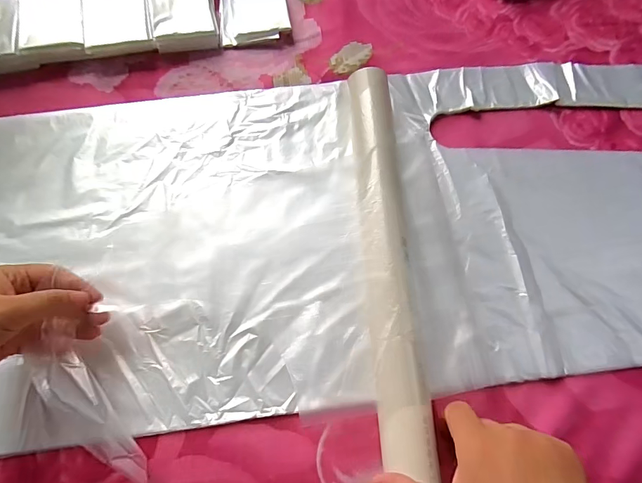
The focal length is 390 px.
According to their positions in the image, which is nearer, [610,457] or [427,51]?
[610,457]

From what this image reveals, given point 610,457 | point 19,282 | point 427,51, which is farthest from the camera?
point 427,51

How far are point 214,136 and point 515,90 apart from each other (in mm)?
308

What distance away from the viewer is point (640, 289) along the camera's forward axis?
34.9 centimetres

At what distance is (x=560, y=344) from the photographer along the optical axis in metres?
0.336

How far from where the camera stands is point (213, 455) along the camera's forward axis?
0.985 ft

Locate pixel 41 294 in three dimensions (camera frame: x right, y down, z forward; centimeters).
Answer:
(-19.0, 3.6, 25.8)

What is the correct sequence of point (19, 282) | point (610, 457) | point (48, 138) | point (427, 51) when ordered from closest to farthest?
point (19, 282) → point (610, 457) → point (48, 138) → point (427, 51)

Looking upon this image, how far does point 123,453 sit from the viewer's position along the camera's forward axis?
0.864 feet

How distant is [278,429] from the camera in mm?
310

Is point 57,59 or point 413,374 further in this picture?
point 57,59

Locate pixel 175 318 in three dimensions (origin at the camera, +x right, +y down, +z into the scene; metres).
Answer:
(-0.124, 0.065, 0.328)

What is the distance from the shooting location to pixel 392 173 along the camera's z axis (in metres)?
0.344

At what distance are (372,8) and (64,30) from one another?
32.5 cm

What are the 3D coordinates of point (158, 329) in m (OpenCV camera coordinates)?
(-0.137, 0.073, 0.325)

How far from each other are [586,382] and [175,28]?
49.3 centimetres

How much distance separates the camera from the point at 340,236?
348 mm

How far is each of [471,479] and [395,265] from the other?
5.73 inches

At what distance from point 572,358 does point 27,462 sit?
0.433 meters

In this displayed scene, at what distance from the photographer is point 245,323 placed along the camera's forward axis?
32.8cm

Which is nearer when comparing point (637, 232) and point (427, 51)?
point (637, 232)

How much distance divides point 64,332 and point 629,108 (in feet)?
1.811

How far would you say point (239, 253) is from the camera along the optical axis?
13.48 inches
